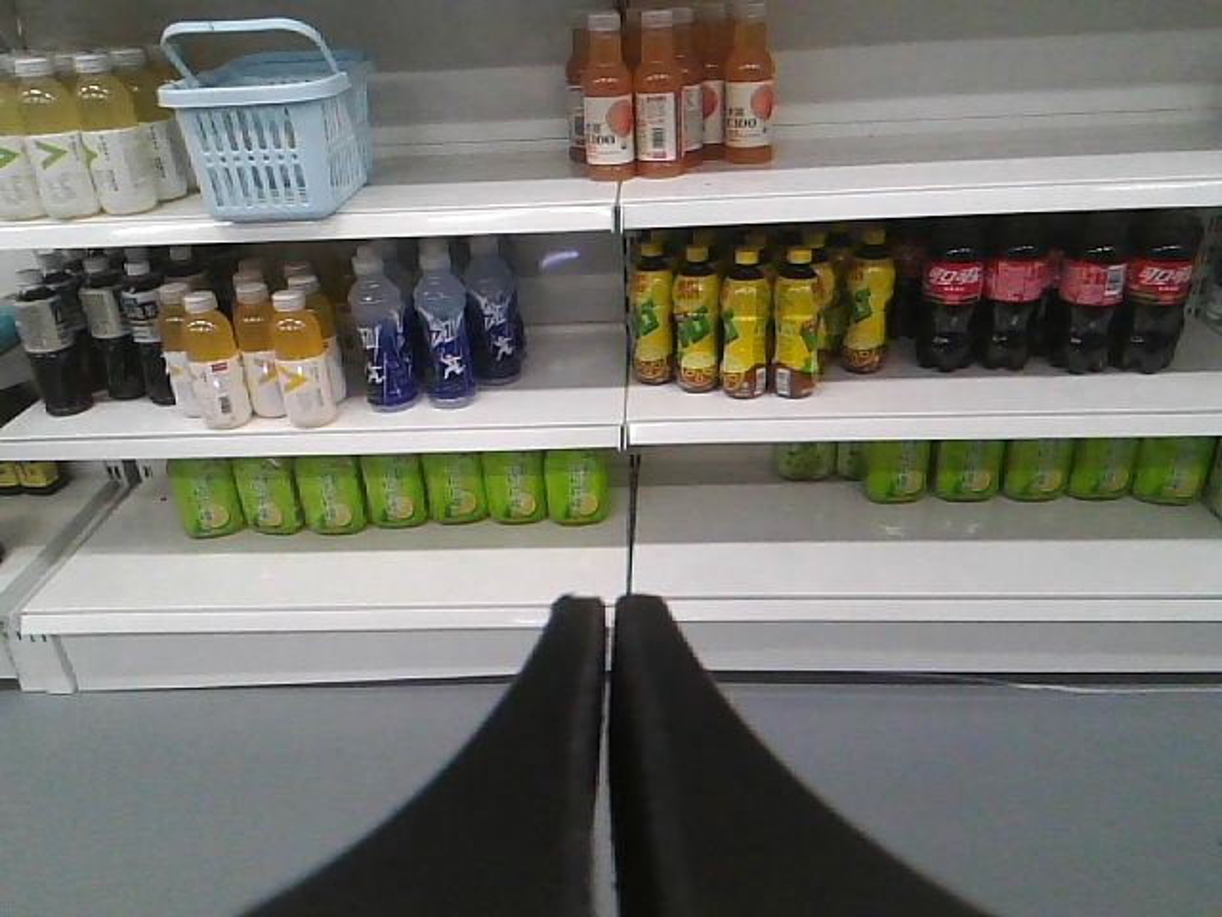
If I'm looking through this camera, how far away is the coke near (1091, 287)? 4.2 ft
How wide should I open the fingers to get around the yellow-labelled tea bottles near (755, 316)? 0.2 ft
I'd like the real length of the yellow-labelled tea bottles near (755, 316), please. 0.7 ft
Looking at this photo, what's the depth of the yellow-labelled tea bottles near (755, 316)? 4.1 ft
